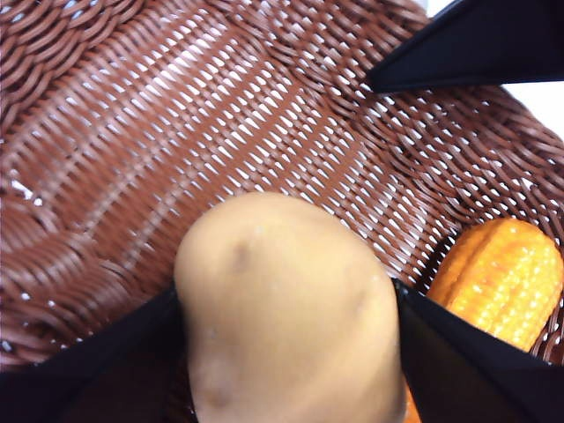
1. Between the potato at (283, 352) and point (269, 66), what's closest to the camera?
The potato at (283, 352).
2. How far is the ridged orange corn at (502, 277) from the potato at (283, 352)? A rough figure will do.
13 cm.
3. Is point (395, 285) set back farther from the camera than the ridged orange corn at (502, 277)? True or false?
False.
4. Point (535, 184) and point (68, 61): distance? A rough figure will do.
23 cm.
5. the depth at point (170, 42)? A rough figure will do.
19 cm.
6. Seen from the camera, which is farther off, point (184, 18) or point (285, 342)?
Point (184, 18).
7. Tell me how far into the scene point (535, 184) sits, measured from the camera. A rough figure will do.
20 cm.
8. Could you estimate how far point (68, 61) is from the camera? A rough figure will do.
18 cm.
